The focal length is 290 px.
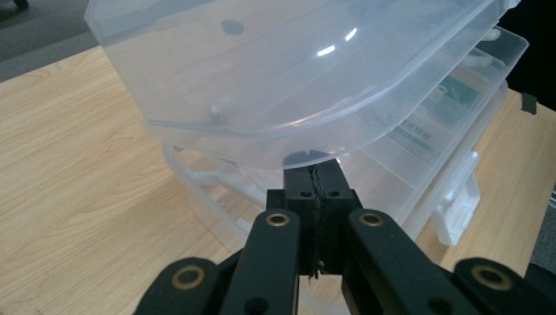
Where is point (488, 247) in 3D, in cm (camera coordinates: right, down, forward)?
(22.8, 9.7, 30.6)

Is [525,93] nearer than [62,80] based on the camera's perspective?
No

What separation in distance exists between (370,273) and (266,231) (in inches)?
0.98

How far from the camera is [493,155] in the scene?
15.08 inches

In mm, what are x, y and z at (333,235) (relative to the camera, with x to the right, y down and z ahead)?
(16, 22, 82)

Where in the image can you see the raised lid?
(289, 72)

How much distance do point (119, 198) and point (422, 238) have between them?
0.322 m

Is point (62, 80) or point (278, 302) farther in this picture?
point (62, 80)

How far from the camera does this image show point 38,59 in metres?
1.244

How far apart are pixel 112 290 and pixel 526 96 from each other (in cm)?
63.1

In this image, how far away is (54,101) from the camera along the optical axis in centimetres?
35.7

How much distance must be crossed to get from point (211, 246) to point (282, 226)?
0.224 meters

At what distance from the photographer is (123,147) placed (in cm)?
32.9

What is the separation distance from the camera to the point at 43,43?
130.4 cm

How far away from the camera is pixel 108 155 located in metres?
0.321

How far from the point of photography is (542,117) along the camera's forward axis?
437mm

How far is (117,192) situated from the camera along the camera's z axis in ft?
0.974

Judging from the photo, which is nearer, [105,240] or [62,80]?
[105,240]
